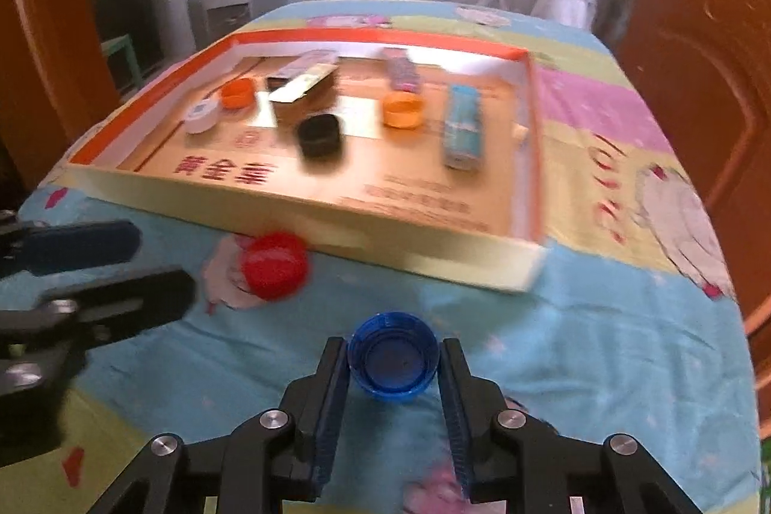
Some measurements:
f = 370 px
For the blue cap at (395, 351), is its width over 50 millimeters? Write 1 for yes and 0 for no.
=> 0
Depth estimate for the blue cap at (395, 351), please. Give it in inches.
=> about 4.8 inches
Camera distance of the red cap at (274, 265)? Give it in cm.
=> about 15.0 centimeters
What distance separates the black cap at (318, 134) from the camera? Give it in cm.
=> about 20.7 centimeters
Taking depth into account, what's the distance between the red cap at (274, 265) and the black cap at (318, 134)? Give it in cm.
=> about 9.4 centimeters
